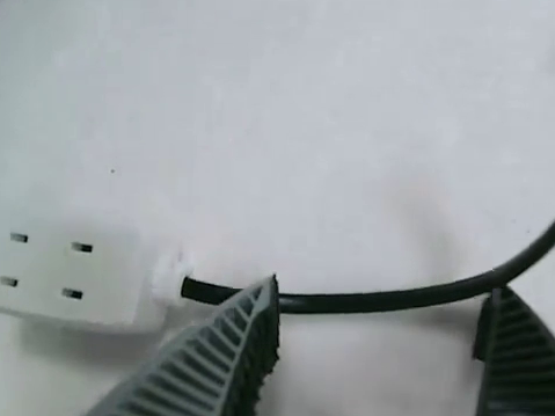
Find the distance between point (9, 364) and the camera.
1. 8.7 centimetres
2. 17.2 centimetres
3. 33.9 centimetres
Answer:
2.
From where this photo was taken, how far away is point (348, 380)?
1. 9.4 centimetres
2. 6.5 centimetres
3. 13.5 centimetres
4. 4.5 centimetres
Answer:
3.
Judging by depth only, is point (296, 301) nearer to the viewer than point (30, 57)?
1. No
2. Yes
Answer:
2.
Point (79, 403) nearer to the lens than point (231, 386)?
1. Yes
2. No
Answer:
2.
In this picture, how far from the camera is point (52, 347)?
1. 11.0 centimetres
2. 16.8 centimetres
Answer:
2.
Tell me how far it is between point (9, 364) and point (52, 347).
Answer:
1.7 centimetres
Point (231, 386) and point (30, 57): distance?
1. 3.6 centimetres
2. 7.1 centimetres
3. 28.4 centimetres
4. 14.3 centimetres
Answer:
4.
